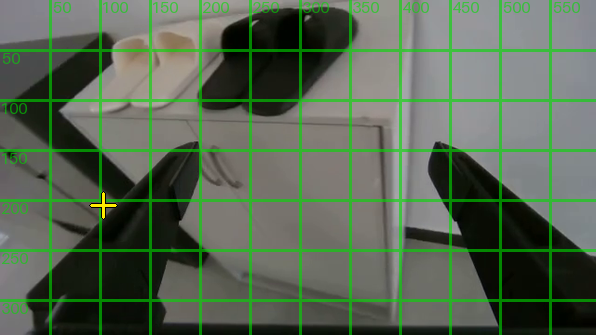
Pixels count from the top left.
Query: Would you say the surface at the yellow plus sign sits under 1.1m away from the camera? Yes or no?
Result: yes
